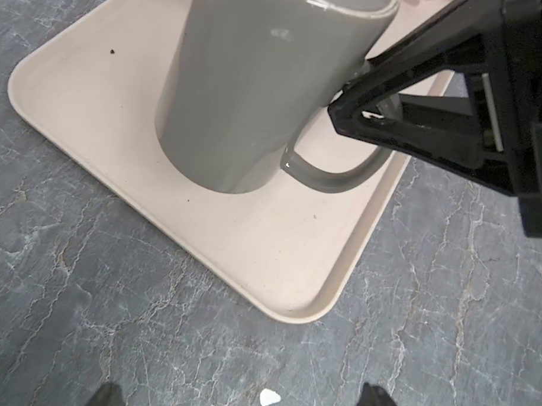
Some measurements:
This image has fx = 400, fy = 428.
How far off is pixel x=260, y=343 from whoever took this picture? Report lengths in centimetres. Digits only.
25.0
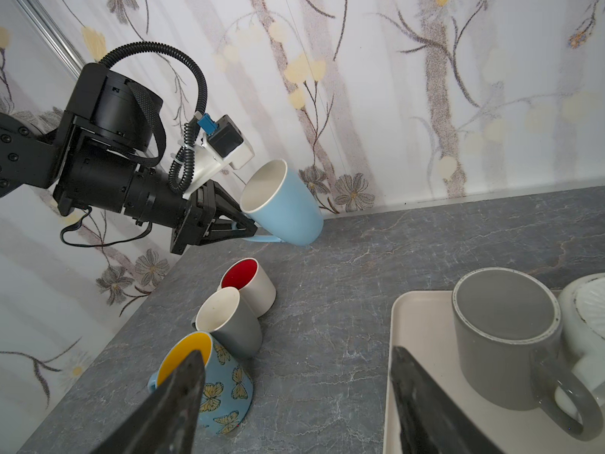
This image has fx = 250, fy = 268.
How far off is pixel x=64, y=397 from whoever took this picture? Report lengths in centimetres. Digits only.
58.2
